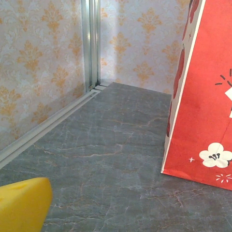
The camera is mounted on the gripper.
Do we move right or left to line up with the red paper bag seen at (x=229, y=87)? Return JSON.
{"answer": "right"}
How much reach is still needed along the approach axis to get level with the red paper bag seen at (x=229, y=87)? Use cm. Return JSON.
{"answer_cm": 10.4}
